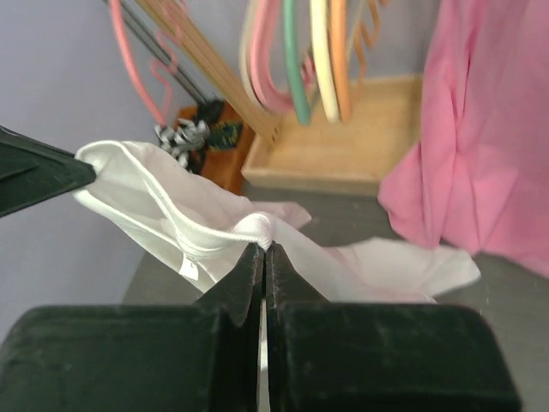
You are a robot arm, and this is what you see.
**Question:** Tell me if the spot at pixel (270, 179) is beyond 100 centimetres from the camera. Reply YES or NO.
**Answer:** NO

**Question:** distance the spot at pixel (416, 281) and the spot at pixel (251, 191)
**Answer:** Around 39.5 centimetres

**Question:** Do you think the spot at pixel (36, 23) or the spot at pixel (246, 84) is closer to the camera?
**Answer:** The spot at pixel (246, 84)

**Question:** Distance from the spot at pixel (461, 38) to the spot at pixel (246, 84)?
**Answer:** Around 37.3 centimetres

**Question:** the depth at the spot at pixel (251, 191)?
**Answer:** Around 76.7 centimetres

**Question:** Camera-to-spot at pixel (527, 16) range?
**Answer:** Around 32.0 centimetres

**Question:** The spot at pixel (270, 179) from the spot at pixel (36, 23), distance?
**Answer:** Around 55.0 centimetres

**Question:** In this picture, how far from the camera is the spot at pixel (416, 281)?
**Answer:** Around 52.2 centimetres

